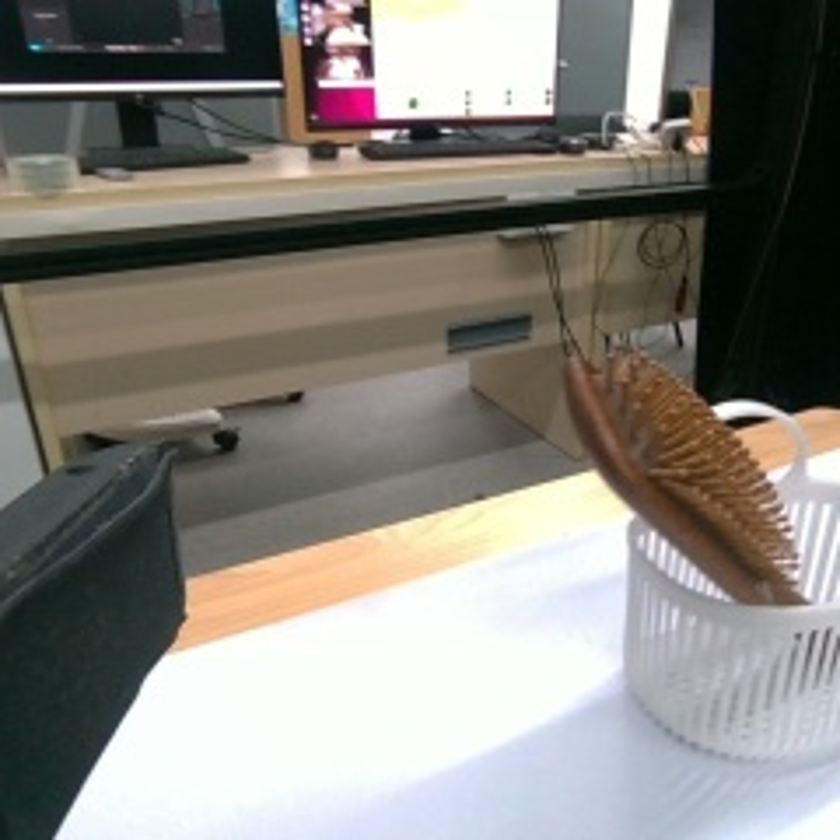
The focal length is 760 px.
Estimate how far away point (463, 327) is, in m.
1.64
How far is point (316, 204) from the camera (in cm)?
134.7
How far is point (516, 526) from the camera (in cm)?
55.5
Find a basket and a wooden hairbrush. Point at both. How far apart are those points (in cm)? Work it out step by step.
Basket: at (754, 677), depth: about 32.3 cm
Wooden hairbrush: at (673, 460), depth: about 27.0 cm
Gap in the image plane: about 10.8 cm
Depth gap = 32.3 - 27.0 = 5.3 cm
Distance = sqrt(gap in the image plane^2 + depth gap^2) = sqrt(10.8^2 + 5.3^2) = 12.0 cm
